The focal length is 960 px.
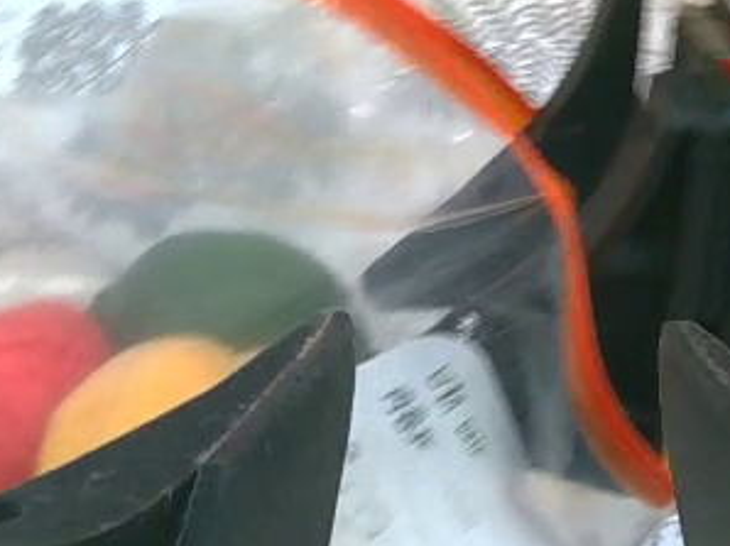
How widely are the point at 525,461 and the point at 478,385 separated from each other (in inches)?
0.86

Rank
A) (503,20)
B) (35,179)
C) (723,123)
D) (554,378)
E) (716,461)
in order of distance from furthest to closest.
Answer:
(503,20) > (35,179) > (554,378) > (723,123) > (716,461)

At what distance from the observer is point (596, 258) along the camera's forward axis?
199 mm

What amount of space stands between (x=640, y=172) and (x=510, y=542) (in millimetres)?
100

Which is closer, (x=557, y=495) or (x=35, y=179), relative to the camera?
(x=557, y=495)

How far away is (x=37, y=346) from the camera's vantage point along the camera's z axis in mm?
285

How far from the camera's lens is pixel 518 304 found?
0.714ft

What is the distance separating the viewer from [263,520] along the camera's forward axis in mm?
104

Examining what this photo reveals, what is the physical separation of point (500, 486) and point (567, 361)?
0.122ft

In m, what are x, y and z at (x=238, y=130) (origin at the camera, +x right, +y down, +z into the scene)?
(-0.048, -0.056, 0.387)

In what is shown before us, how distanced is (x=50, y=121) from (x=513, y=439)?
8.37 inches

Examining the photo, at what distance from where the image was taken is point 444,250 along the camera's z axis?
270mm

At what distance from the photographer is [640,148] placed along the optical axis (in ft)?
0.616

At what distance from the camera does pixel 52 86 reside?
1.166 feet

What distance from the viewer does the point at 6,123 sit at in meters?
0.347

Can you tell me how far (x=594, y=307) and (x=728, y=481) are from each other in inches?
4.28

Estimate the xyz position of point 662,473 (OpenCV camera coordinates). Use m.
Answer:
(0.069, 0.046, 0.216)

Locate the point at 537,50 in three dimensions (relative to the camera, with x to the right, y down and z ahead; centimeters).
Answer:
(8.6, -11.0, 46.5)

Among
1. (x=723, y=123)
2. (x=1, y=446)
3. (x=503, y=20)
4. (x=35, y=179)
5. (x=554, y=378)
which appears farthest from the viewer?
(x=503, y=20)

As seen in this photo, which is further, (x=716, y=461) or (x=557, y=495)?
(x=557, y=495)

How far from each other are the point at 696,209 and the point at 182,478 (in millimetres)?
131

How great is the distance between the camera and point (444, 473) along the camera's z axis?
232mm

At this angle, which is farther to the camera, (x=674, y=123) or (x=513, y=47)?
(x=513, y=47)
